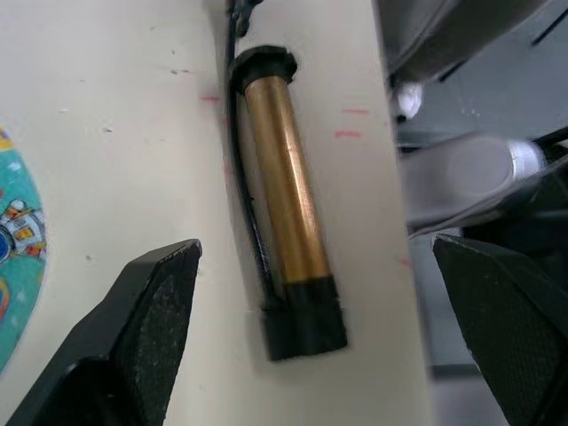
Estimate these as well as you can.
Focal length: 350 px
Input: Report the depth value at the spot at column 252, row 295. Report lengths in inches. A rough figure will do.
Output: Estimated at 8 inches.
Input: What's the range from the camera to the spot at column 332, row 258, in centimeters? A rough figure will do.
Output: Looks like 21 centimeters.
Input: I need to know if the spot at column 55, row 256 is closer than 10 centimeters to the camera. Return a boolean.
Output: false
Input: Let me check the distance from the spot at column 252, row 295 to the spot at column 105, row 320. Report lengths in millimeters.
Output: The distance is about 138 millimeters.
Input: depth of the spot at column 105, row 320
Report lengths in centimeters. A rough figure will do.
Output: 6 centimeters, roughly.
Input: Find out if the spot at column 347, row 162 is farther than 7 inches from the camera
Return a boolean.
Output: true
